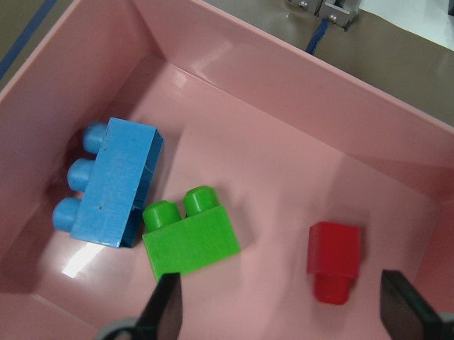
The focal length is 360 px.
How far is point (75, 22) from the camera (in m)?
0.234
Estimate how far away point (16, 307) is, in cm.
26.1
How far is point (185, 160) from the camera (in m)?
0.313
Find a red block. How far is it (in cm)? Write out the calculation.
Location: (333, 259)
Edge pixels: (330, 302), (336, 223)
Size in the image = sqrt((336 - 330)^2 + (302 - 223)^2) = 79 px
True size ≈ 6.0 cm
Distance from the camera = focal length * true size / size in the image = 360 * 6.0 / 79 = 27.3 cm
